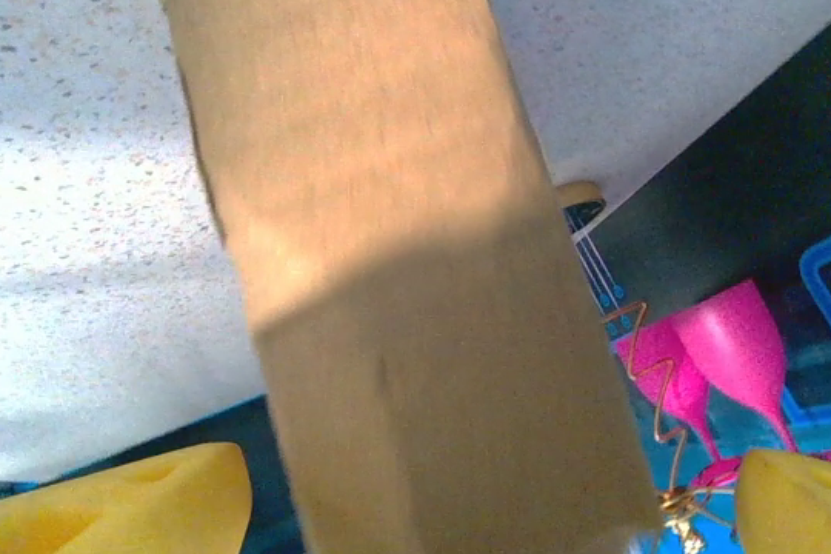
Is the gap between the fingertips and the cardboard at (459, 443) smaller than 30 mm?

yes

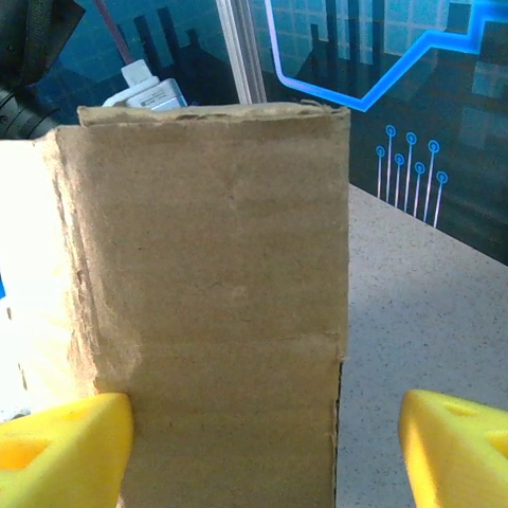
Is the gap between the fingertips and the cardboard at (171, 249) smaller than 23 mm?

no

